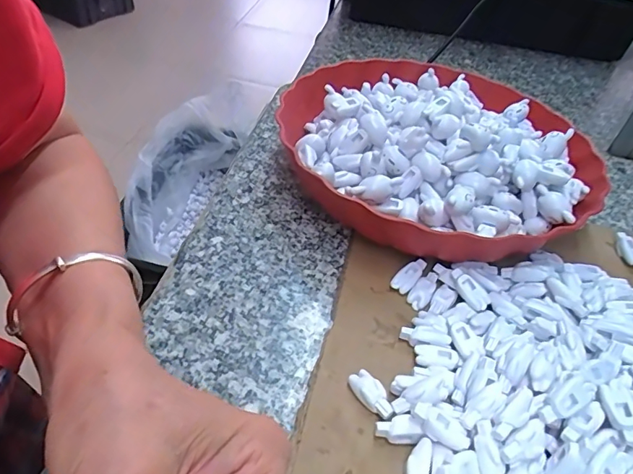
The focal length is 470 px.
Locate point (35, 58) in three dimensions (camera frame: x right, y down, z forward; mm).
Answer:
(-138, -87, 233)

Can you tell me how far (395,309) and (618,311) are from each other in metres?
0.134

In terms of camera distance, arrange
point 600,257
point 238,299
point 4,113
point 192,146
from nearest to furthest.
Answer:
point 4,113 < point 238,299 < point 600,257 < point 192,146

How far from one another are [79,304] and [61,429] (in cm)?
6.4

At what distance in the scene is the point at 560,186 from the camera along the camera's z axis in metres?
0.333

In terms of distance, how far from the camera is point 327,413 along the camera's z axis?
0.797ft

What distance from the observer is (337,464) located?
224 millimetres

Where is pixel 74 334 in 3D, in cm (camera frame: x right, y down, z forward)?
(-9.8, 4.0, 19.1)

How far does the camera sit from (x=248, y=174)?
1.236 feet

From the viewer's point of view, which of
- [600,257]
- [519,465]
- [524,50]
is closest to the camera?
[519,465]

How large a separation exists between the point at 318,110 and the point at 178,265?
0.597 feet

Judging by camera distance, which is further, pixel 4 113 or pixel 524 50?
pixel 524 50

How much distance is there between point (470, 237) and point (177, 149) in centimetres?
113.6

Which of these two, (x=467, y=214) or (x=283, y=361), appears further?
(x=467, y=214)

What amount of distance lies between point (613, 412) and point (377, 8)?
72.0 cm

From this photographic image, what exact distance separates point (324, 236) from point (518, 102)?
0.230 meters

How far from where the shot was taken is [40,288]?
233 mm

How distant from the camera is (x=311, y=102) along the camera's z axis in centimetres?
39.9

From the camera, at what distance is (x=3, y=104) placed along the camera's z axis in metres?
0.230

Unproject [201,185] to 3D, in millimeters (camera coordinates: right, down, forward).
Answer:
(-331, -149, 1370)

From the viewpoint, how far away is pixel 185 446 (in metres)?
0.159

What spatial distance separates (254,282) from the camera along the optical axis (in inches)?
11.79
